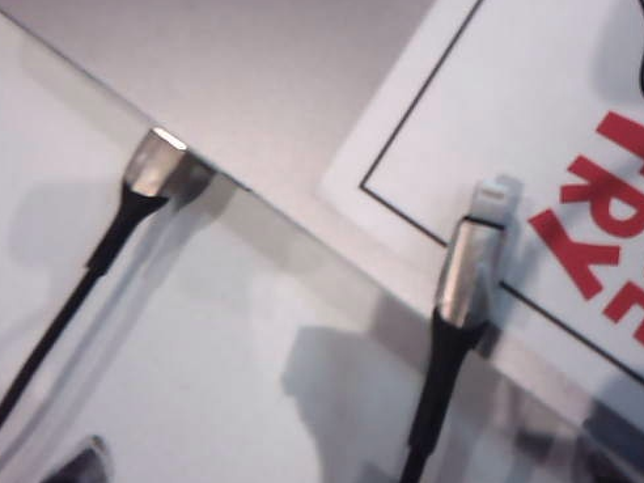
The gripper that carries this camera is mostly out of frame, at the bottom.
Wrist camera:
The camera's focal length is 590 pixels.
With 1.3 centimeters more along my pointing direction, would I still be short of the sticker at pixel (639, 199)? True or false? True
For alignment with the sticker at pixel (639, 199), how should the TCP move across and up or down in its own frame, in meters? 0.054 to the right, then 0.031 up
